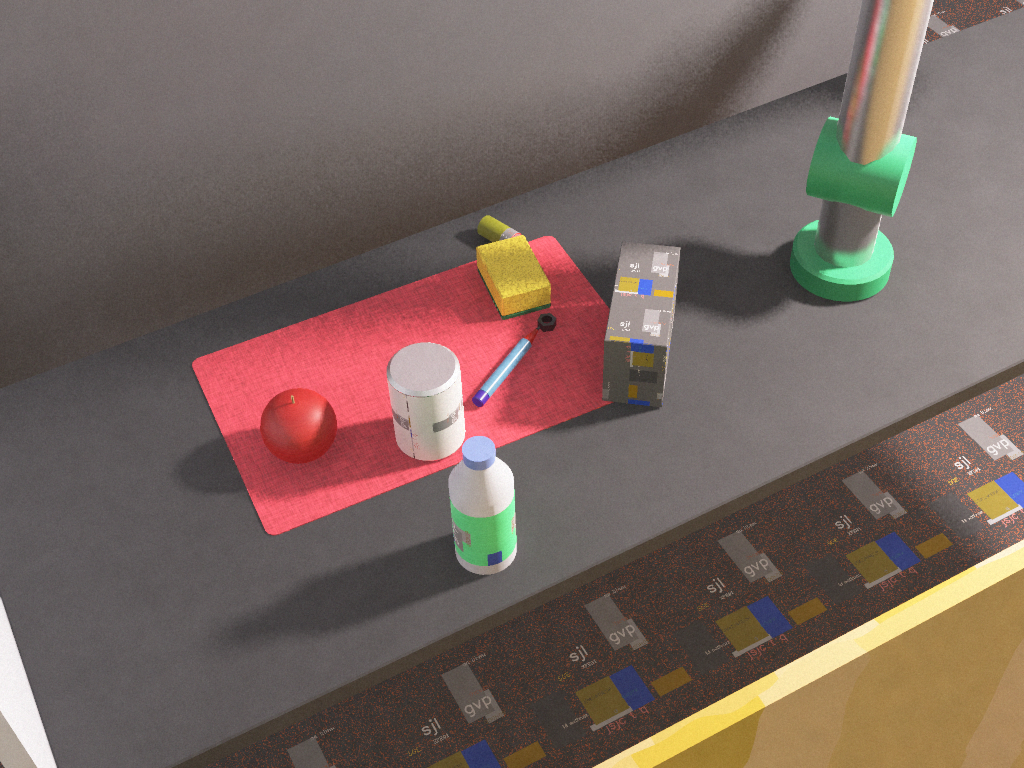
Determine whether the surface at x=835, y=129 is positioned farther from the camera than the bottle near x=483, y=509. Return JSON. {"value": true}
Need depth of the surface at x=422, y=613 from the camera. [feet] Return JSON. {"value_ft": 4.2}
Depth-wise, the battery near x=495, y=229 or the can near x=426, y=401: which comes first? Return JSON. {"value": "can"}
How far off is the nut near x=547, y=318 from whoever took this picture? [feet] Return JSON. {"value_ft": 5.0}
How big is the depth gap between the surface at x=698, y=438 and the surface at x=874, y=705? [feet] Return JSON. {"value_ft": 1.1}
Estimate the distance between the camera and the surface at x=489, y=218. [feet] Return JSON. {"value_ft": 5.3}
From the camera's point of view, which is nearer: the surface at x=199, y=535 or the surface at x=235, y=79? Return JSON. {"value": "surface at x=199, y=535"}
